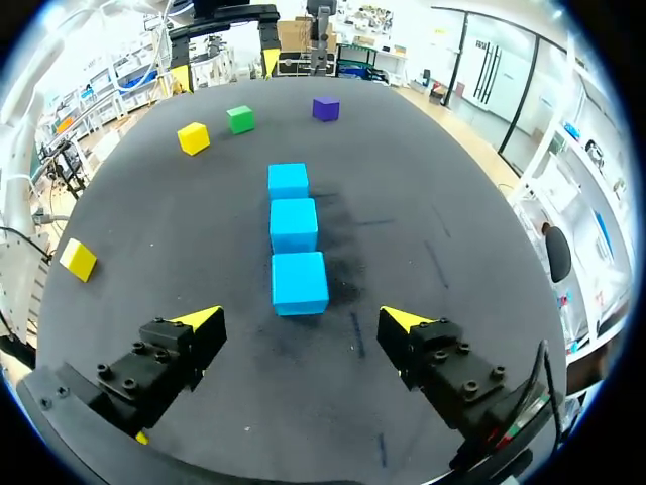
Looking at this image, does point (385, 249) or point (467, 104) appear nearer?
point (385, 249)

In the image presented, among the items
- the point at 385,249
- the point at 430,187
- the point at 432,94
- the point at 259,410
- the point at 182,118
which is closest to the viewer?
the point at 259,410

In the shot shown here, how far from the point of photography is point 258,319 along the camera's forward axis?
0.126m

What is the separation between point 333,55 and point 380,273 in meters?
3.602

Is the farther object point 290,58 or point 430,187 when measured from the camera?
point 290,58

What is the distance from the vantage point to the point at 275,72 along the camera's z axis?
8.375 ft

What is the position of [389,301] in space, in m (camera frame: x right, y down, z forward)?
(0.055, 0.046, 0.136)

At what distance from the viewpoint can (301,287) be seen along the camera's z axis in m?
0.110

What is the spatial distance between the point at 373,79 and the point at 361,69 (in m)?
0.338

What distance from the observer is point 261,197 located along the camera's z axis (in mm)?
188

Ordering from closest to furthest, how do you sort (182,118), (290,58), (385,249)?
1. (385,249)
2. (182,118)
3. (290,58)

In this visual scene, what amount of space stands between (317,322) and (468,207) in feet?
0.704

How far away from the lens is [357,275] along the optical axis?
0.484 feet

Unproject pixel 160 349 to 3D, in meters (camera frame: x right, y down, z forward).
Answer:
(-0.053, 0.040, 0.054)

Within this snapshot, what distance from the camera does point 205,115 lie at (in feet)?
1.015

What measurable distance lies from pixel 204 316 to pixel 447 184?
27.6cm

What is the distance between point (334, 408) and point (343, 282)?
3.39 inches

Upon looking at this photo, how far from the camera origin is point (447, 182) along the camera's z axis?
0.727 ft

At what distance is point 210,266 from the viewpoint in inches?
5.75

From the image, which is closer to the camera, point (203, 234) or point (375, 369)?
point (375, 369)

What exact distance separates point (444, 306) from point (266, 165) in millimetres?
215

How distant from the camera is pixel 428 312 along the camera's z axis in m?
0.130

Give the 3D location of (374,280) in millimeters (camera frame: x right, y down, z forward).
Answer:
(47, 32, 146)
